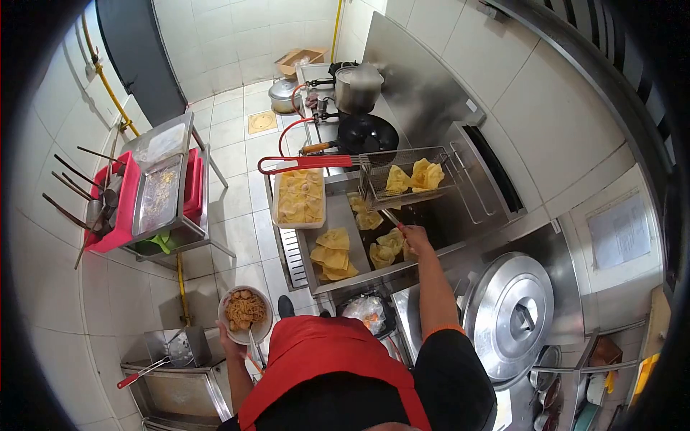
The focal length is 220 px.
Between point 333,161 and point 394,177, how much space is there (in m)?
0.327

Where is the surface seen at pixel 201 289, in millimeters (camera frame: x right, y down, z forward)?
(-1110, 503, 1393)

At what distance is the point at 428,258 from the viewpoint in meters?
0.576

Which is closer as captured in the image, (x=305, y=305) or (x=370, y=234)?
(x=370, y=234)

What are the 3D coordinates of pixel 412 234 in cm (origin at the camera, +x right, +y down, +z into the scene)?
(21.1, 3.2, 67.3)

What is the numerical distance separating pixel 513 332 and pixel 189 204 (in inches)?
58.86

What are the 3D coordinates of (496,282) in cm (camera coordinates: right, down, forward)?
(48.9, 19.0, 57.3)

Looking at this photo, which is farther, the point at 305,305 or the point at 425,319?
the point at 305,305

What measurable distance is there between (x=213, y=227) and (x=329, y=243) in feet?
4.514

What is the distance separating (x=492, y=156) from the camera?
0.614 m

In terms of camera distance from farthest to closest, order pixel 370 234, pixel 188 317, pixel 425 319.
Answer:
1. pixel 188 317
2. pixel 370 234
3. pixel 425 319

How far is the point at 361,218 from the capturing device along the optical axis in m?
0.875

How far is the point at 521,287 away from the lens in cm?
56.1

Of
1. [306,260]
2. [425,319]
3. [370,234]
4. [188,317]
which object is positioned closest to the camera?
[425,319]

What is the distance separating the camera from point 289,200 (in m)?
0.703

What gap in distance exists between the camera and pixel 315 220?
2.344ft

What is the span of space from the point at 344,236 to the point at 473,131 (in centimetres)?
61.8

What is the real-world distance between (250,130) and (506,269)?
2.373 m

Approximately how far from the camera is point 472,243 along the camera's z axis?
773mm

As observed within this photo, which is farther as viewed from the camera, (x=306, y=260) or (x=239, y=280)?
(x=239, y=280)

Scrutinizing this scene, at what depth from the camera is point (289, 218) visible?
2.214ft

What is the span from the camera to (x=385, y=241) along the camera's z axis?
0.858 m

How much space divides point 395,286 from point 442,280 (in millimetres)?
1108
